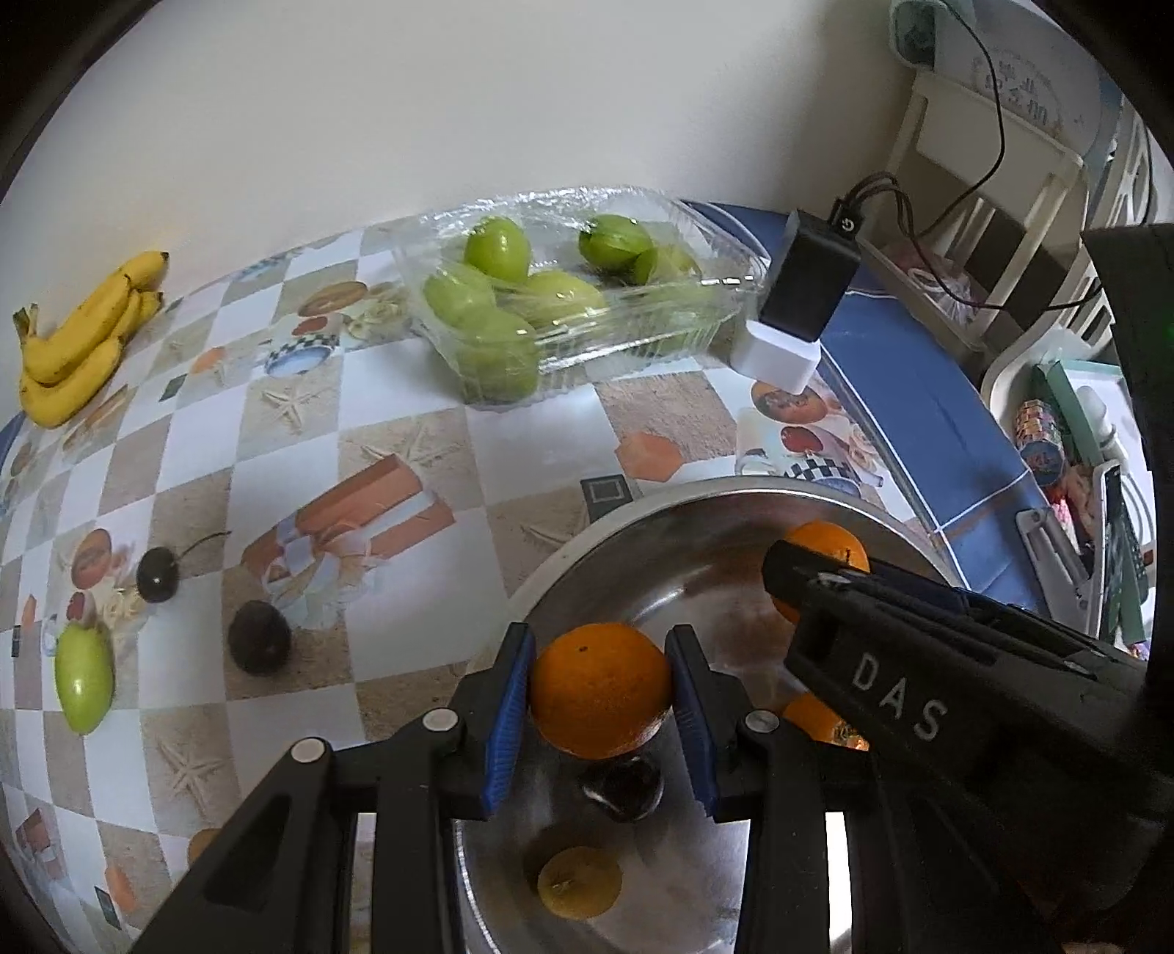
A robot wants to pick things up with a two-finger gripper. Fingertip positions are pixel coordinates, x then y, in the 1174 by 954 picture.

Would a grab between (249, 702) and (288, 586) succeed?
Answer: Yes

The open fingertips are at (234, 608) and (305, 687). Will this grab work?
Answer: Yes

